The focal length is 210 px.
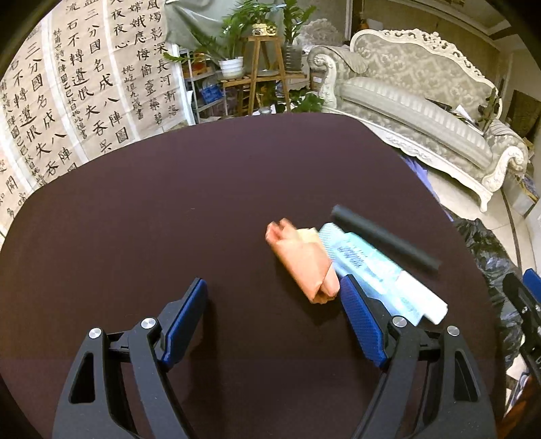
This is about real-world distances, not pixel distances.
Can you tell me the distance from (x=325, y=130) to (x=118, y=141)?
100.0 centimetres

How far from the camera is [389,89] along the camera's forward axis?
1.062 m

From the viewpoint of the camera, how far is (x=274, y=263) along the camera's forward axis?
134mm

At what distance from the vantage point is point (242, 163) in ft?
0.665

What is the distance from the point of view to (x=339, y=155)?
0.212 m

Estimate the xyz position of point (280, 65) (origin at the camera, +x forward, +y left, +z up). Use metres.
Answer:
(0.985, -0.039, 0.995)

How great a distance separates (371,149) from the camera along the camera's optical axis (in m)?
0.227

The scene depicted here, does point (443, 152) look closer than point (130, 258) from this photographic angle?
No

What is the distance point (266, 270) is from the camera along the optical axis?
5.16 inches

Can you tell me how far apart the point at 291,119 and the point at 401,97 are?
135.8 cm

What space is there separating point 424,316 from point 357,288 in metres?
0.068

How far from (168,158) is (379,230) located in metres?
0.234

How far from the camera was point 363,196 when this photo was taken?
6.81 inches

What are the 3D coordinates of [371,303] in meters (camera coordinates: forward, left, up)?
(0.082, -0.044, -0.034)

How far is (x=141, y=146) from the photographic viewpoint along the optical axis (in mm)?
246

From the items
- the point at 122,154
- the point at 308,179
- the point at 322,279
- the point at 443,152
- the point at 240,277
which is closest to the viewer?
the point at 322,279

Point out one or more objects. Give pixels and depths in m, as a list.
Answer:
- crumpled orange paper wrapper (301, 260): 0.108 m
- dark brown table (169, 203): 0.170 m
- black tube (385, 240): 0.137 m

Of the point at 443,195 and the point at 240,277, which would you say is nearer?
the point at 240,277
